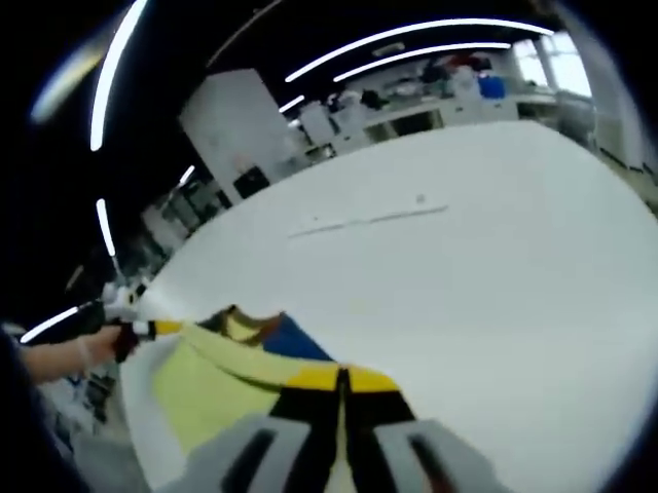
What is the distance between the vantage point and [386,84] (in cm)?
407.9

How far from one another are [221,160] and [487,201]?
316.3 cm

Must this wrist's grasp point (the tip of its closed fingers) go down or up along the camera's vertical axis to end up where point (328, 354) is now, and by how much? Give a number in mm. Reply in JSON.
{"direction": "down", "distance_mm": 26}

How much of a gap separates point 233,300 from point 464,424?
14.47 inches

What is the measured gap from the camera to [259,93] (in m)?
2.289

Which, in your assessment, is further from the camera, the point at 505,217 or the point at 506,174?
the point at 506,174

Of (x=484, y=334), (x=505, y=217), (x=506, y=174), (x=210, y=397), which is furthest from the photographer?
(x=506, y=174)

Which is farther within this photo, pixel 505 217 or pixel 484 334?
pixel 505 217

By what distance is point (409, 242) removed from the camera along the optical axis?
0.253 meters

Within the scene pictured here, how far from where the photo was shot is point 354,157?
0.757 metres

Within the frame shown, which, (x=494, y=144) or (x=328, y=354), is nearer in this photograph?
(x=328, y=354)

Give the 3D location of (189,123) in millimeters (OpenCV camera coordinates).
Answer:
(-2159, -2052, 2044)

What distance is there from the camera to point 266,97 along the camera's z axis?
7.877ft

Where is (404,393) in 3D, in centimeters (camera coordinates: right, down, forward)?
(4.7, 9.3, 13.2)

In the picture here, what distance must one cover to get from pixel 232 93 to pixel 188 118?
0.757m

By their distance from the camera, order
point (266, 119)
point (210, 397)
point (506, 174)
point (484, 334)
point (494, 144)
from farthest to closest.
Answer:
point (266, 119), point (494, 144), point (506, 174), point (210, 397), point (484, 334)

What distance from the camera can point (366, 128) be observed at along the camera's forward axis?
6.264 ft

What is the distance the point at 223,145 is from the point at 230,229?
231.3 centimetres

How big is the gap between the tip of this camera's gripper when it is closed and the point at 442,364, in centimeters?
6.8

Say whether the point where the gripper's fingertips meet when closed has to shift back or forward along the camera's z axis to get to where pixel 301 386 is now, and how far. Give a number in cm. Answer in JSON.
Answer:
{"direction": "back", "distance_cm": 4.0}

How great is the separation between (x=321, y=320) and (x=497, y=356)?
0.172 m

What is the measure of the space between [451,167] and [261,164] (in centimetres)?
269.0

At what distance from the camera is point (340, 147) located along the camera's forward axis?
204.6cm

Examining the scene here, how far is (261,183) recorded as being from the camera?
2425mm

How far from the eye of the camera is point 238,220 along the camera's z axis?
0.855 m

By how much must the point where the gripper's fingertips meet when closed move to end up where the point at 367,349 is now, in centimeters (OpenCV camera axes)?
(1.3, 1.7, 4.7)

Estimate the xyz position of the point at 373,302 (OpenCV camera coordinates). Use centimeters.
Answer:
(3.4, 3.7, 21.1)
